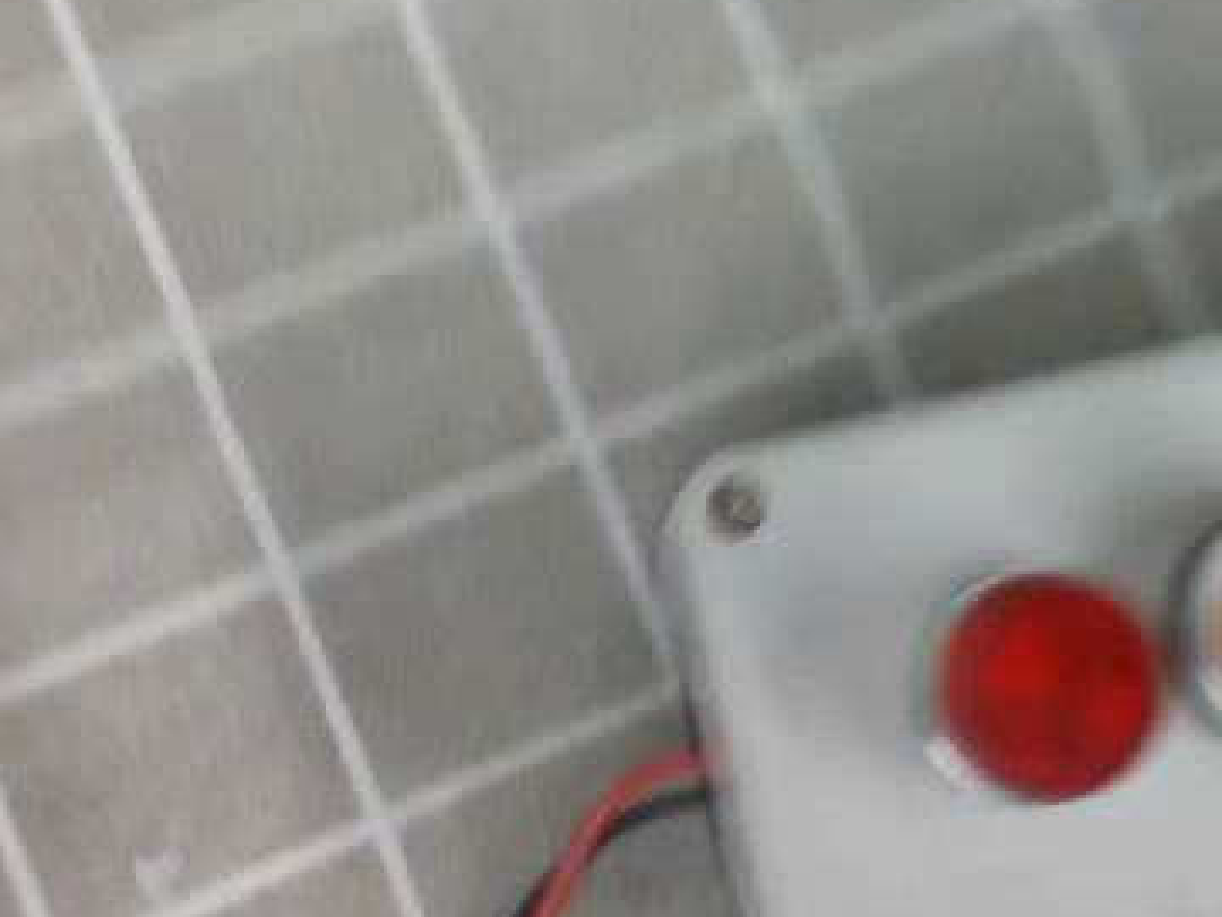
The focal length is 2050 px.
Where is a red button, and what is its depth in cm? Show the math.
Location: (1047, 667)
Edges: (1052, 575), (1052, 799)
Size in the image = 799 - 575 = 224 px
True size ~ 2.4 cm
Depth = focal length * true size / size in the image = 2050 * 2.4 / 224 = 22.0 cm
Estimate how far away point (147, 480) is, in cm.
30.1
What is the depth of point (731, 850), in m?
0.262
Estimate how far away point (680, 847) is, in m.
0.301
